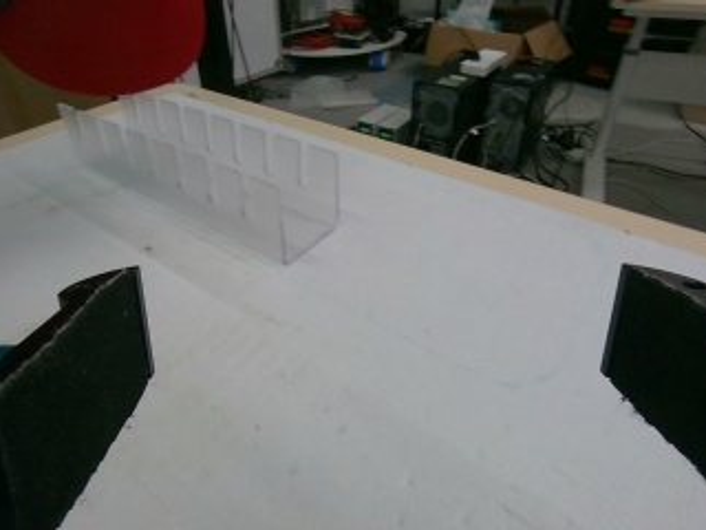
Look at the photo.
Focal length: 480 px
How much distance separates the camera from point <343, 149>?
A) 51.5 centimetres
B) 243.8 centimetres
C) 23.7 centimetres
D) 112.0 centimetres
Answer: A) 51.5 centimetres
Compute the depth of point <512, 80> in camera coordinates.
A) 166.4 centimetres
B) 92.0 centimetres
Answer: A) 166.4 centimetres
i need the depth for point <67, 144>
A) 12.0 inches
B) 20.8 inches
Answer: B) 20.8 inches
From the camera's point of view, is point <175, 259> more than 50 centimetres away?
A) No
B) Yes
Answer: A) No
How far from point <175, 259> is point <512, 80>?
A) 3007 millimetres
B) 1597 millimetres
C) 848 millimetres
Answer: B) 1597 millimetres
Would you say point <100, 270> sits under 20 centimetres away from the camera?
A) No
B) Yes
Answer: A) No
